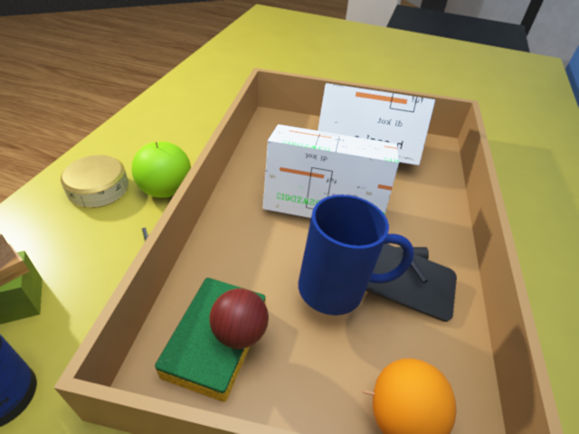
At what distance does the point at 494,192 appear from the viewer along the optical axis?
0.53 m

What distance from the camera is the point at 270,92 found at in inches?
29.83

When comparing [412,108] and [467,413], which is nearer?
[467,413]

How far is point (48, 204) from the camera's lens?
1.862 ft

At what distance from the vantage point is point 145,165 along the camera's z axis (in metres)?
0.54

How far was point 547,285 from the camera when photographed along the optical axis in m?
0.52

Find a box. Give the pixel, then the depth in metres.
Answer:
[378,117], 0.617 metres

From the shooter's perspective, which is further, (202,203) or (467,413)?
(202,203)

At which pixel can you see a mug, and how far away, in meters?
(342,265), 0.368 meters

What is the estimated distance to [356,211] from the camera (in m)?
0.41

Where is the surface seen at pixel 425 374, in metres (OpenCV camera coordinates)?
(0.116, 0.134, 0.344)

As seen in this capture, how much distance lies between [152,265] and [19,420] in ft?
0.59

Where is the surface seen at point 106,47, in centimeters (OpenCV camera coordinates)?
(-110.6, -102.4, 243.9)

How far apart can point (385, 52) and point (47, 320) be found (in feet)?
3.02

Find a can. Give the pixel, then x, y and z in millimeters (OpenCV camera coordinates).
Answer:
(94, 181), at (-268, -49, 556)

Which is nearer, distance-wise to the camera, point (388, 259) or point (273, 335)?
point (273, 335)

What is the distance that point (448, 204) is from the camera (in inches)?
24.06

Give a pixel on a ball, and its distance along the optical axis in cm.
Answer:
(239, 318), 36.4 cm

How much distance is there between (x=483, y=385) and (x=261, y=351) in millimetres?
231

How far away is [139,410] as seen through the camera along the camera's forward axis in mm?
316

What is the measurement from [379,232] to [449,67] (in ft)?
2.44
